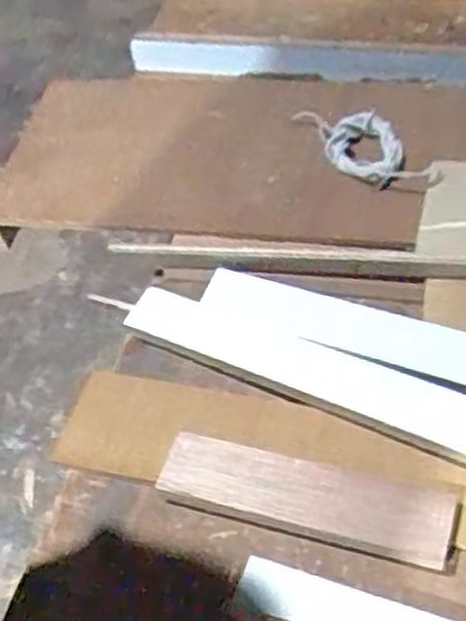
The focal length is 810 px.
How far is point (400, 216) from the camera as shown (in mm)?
719

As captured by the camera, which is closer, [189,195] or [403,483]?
[403,483]

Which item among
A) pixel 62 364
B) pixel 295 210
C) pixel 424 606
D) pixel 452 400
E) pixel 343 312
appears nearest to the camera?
pixel 424 606

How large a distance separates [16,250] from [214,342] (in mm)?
1265

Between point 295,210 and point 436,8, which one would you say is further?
point 436,8

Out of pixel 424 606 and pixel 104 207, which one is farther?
pixel 104 207

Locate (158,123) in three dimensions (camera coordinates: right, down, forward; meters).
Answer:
(-0.080, -0.200, 0.880)

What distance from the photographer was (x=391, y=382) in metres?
0.618

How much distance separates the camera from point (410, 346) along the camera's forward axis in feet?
2.075

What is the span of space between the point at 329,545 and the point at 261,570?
0.184 ft

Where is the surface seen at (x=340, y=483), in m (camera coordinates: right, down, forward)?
(0.077, 0.124, 0.573)

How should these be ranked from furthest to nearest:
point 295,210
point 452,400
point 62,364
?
1. point 62,364
2. point 295,210
3. point 452,400

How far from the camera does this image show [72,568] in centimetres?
58.6

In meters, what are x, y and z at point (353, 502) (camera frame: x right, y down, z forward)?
(0.085, 0.136, 0.562)

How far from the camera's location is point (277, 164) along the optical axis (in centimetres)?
79.7

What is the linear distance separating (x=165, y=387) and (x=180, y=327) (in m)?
0.059

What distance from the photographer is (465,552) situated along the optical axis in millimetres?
547

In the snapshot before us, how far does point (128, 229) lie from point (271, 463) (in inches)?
11.72

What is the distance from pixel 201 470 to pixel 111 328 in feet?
3.599

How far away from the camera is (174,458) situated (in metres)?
0.598

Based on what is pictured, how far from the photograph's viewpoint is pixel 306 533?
0.566 meters

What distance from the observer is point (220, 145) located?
0.830 metres

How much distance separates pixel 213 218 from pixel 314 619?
0.392 m
